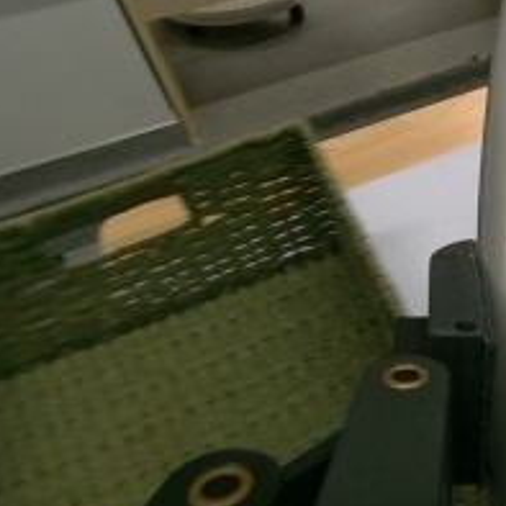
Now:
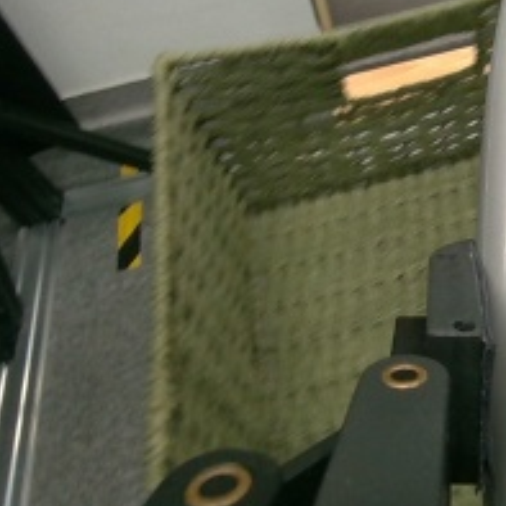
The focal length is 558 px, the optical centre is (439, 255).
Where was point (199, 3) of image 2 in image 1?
[36, 102]
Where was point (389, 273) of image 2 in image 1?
[118, 436]
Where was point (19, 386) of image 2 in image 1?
out of view
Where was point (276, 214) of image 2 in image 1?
[10, 381]
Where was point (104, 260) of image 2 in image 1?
out of view
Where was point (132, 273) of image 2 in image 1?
out of view
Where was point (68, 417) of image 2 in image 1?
out of view
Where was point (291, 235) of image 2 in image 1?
[23, 404]
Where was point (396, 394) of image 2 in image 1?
on the gripper
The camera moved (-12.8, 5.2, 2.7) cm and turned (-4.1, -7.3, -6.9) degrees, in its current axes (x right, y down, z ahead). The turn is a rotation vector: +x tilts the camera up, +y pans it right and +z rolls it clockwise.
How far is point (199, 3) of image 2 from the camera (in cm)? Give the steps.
In image 1: (36, 102)
Lens distortion: too large to triangulate
Depth by eye: about 122.9 cm
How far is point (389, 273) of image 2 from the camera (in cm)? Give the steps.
In image 1: (118, 436)
Lens distortion: small
Corrected for the turn = (118, 436) rotated by (4.1, 7.3, 6.9) degrees = (196, 351)
Disparity in x = 196 - 389 = -193 px
Pixels from centre = 196 - 439 = -243 px
Depth = (focal length * move right - pixels from centre * move ahead) / disparity = (558 * (-12.8) - (-243) * 2.7) / (-193) = (-7142.4 - (-656.1)) / (-193) = -6486.3 / (-193) = 33.6 cm
